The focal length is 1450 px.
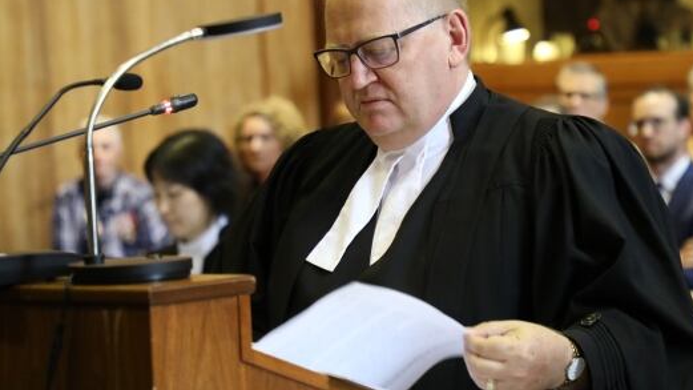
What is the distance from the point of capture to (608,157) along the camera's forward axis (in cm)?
253

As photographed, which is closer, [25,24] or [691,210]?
[691,210]

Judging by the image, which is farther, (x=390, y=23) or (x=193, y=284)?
(x=390, y=23)

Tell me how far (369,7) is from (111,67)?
548 cm

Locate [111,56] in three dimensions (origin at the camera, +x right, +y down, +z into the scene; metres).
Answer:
(-1.25, -0.74, 7.82)

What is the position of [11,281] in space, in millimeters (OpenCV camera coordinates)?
(-446, 115, 1959)

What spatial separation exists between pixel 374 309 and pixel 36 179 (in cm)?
572

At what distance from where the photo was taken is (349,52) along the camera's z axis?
2565mm

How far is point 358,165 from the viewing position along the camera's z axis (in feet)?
9.42

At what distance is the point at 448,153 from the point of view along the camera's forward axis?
2688 millimetres

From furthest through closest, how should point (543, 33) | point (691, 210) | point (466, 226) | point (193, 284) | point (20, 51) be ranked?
point (543, 33) > point (20, 51) > point (691, 210) > point (466, 226) > point (193, 284)

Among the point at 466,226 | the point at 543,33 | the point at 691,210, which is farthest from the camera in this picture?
the point at 543,33

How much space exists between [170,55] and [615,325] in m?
6.10

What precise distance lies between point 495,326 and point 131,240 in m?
5.31

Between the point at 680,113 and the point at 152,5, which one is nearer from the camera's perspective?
the point at 680,113

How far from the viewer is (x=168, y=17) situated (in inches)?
322

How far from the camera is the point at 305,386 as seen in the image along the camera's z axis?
6.49 feet

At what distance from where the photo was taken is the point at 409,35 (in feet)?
8.49

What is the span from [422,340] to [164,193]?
10.7 feet

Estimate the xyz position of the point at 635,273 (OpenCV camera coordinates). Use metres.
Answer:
(0.48, 0.13, 2.39)

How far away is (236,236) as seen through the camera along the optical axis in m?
2.97

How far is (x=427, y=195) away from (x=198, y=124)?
5.85m

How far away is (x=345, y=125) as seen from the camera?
121 inches
